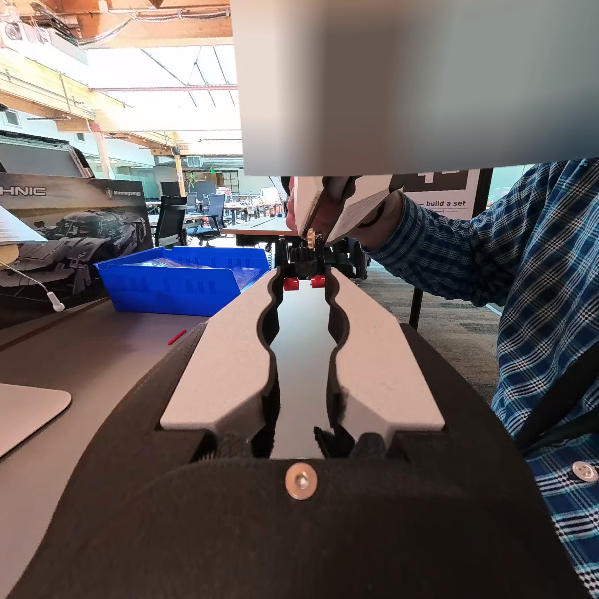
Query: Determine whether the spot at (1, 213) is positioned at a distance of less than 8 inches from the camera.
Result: No.
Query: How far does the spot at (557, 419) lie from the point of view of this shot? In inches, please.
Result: From the viewpoint of this photo, the spot at (557, 419) is 6.7 inches away.
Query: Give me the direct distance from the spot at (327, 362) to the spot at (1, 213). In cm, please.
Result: Straight-line distance, the spot at (327, 362) to the spot at (1, 213): 46.7 centimeters.
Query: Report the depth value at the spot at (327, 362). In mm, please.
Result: The depth of the spot at (327, 362) is 382 millimeters.
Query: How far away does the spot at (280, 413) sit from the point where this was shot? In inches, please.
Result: The spot at (280, 413) lies at roughly 11.5 inches from the camera.
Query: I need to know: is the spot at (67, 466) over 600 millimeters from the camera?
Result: No.
